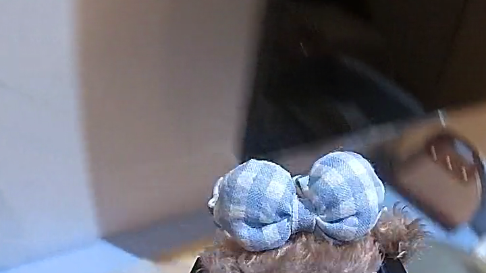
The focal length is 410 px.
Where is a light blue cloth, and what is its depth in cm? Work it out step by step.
Position in the image: (260, 202)
Endpoints: (210, 210), (384, 192)
Span in the image = √((384 − 210)² + (210 − 192)²) = 175 px
Actual span ≈ 4.7 cm
Distance from the camera = focal length × actual span / span in the image = 410 × 4.7 / 175 = 11.0 cm
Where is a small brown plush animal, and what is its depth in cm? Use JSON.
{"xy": [290, 272], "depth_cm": 10.5}
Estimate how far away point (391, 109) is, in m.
0.311
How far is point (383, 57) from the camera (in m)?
0.266
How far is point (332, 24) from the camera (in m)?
0.224
